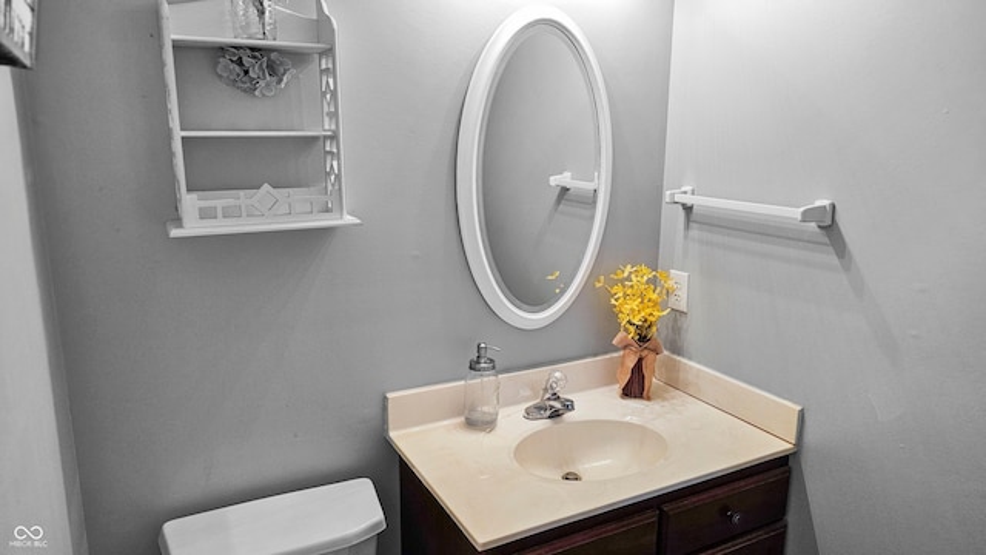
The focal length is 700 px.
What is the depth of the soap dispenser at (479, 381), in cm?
167.0
